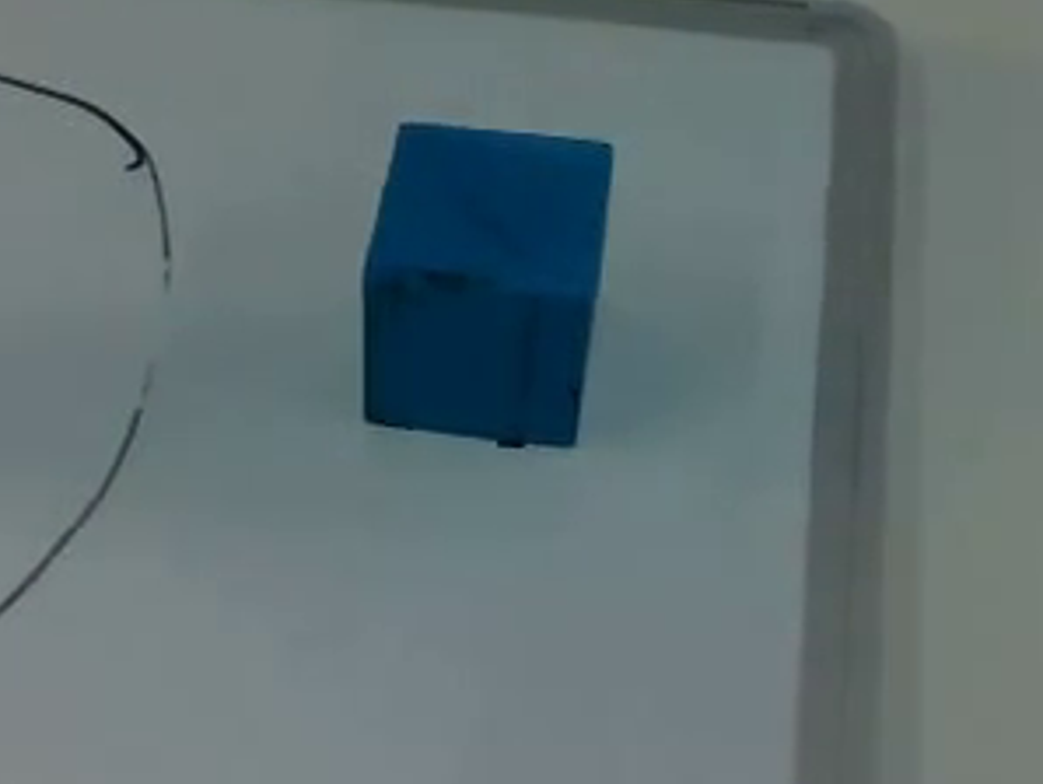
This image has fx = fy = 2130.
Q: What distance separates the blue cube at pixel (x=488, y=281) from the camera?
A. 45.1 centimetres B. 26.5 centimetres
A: A. 45.1 centimetres
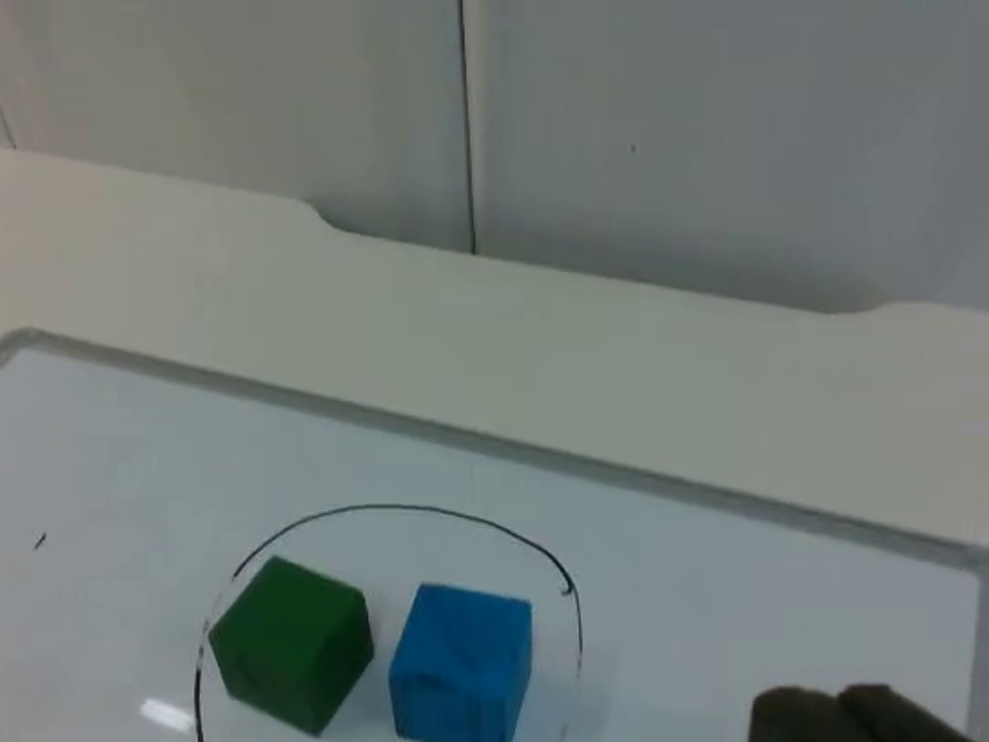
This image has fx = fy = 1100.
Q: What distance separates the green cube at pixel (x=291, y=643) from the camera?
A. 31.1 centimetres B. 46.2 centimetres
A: B. 46.2 centimetres
